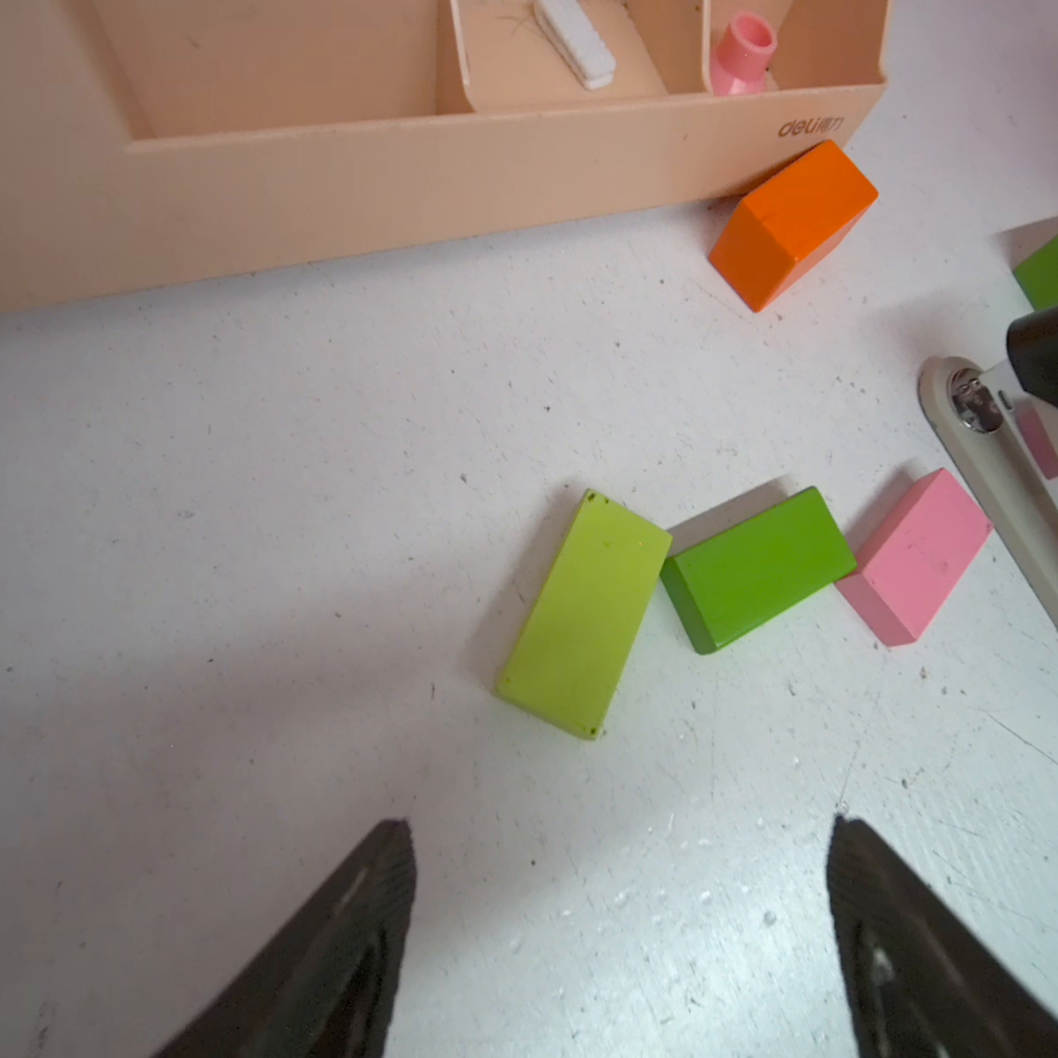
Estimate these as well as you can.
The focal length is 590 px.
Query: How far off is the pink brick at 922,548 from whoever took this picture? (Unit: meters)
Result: About 0.203 m.
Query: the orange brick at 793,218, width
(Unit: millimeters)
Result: I'd estimate 33 mm.
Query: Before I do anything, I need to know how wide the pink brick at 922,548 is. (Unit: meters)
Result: That'd be about 0.032 m.
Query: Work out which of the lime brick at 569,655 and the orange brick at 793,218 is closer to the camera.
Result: The lime brick is nearer.
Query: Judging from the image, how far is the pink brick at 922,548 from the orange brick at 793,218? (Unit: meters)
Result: Approximately 0.118 m.
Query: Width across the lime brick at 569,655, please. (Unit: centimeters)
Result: Around 2.9 cm across.
